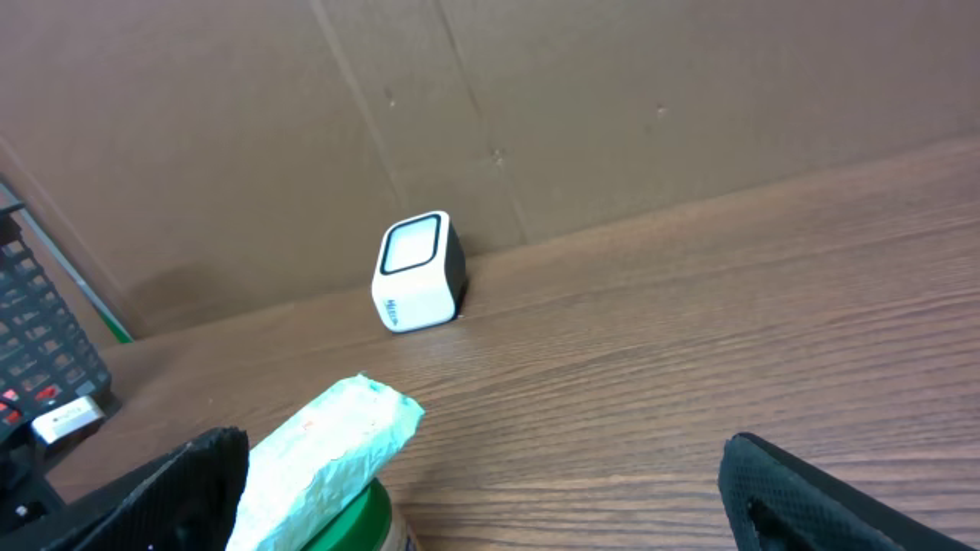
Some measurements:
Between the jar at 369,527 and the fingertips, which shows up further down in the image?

the jar at 369,527

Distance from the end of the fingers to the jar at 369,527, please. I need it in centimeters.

17.0 cm

